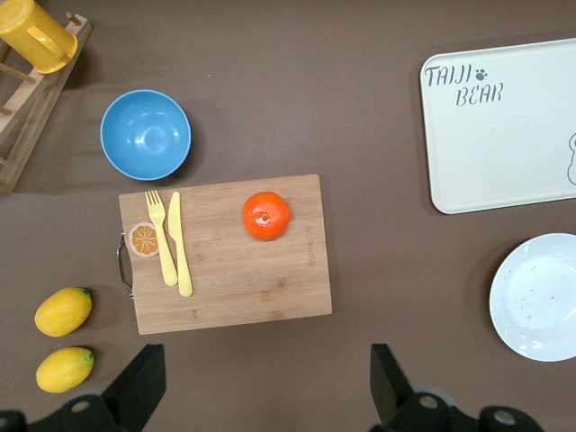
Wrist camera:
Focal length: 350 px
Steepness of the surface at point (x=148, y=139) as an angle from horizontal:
6°
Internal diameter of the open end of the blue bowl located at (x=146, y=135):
5 inches
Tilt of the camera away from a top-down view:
4°
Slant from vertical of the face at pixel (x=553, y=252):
68°
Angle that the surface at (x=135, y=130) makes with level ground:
27°
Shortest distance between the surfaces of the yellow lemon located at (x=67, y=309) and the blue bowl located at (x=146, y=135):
8 inches
